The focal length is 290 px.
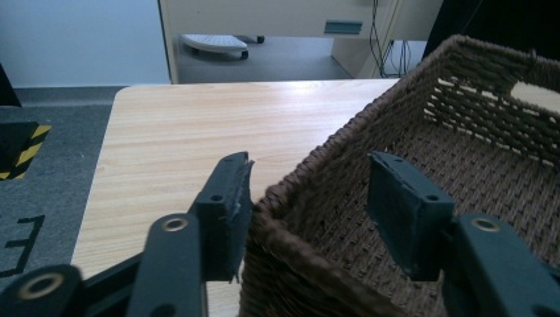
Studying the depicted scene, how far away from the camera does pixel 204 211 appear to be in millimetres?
71

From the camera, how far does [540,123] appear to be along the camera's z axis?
1.054 feet

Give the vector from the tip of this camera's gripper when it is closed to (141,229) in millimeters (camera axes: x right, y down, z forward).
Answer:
(-124, 52, 123)

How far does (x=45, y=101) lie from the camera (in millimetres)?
1347

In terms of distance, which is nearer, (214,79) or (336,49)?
(214,79)

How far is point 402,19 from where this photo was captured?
1512 mm

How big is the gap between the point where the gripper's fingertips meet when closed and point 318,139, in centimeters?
25.2

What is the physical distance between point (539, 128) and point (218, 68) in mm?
1682

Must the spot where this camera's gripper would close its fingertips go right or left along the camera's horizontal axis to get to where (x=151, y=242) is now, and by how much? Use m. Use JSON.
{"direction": "left", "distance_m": 0.038}

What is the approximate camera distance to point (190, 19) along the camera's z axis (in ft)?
4.232

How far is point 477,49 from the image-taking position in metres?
0.327

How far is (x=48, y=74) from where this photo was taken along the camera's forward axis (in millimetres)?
1293

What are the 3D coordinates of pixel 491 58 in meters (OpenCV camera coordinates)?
(0.242, -0.113, 0.322)

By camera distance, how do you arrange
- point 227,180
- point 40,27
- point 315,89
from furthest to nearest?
point 40,27, point 315,89, point 227,180

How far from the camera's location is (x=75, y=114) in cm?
131.3

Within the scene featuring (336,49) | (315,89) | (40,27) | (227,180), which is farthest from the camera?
(336,49)

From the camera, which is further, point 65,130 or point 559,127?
point 65,130

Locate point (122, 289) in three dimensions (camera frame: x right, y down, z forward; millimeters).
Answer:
(-34, 28, 61)

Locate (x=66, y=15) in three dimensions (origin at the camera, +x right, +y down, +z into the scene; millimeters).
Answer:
(-871, -586, 1163)

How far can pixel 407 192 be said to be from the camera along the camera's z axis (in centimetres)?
7.7

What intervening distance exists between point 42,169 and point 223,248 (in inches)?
51.09

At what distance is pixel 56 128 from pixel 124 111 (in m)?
1.163

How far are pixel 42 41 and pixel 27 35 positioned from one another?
51mm

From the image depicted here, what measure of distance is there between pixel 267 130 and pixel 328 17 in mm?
1312

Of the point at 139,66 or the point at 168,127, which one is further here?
the point at 139,66

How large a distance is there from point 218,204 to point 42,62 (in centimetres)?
162.8

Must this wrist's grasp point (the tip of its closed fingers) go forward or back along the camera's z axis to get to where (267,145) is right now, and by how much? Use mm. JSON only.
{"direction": "forward", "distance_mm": 224}
